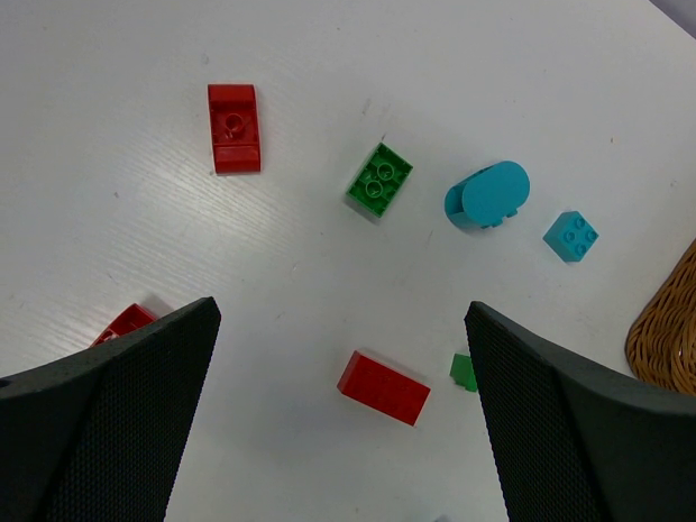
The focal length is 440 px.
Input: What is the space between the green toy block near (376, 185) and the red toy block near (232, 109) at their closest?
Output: Roughly 6.5 cm
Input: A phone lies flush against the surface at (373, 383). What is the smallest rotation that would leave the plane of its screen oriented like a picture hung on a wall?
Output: Roughly 89 deg
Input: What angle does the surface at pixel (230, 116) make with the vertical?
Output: Roughly 81 deg
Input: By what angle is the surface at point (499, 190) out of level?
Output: Roughly 1 deg
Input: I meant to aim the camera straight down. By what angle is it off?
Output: Roughly 13 deg
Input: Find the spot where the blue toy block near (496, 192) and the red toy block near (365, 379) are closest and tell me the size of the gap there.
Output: Roughly 12.1 cm
